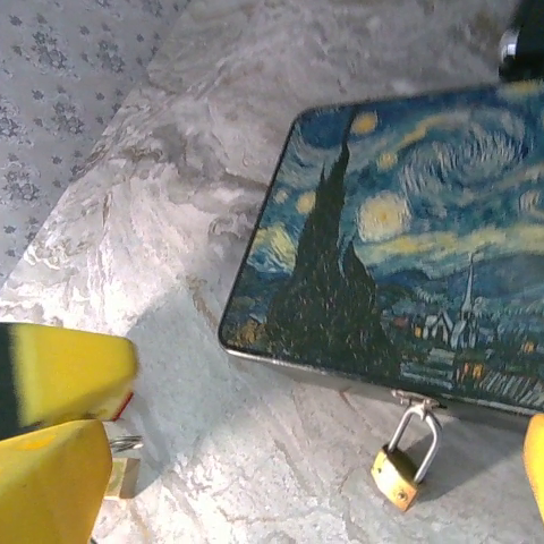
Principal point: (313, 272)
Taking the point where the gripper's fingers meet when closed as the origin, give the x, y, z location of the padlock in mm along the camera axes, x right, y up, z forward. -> (46, -73, 148)
